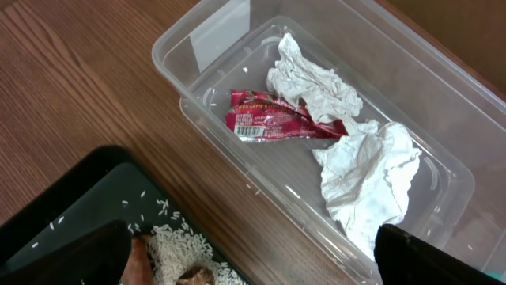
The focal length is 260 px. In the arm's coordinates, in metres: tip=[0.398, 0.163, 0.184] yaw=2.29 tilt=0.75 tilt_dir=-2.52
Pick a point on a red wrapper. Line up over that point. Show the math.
Red wrapper: at (276, 123)
Spot straight below the gripper: (234, 224)
Error right in the image ≈ 0.040 m
Error up in the image ≈ 0.107 m
Image right, in the arm's axes = (cos(yaw), sin(yaw)) = (cos(2.29), sin(2.29)) = (-0.659, 0.752)
Image up, in the arm's axes = (-sin(yaw), cos(yaw)) = (-0.752, -0.659)
Move = error right × image right + error up × image up = 0.040 × (-0.659, 0.752) + 0.107 × (-0.752, -0.659) = (-0.107, -0.040) m
New position = tip + move = (0.398, 0.163) + (-0.107, -0.040) = (0.291, 0.123) m
Length of the move = √((-0.107)² + (-0.040)²) = 0.114 m
Lined up before the move (within 0.02 m)? 0.114 ≥ 0.02, so no
